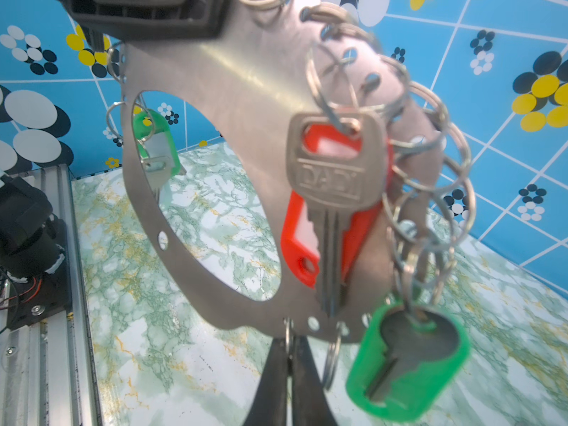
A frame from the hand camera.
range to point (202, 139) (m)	0.78
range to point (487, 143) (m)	0.49
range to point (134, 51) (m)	0.10
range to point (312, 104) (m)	0.07
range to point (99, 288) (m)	0.39
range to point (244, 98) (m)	0.08
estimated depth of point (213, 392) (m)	0.31
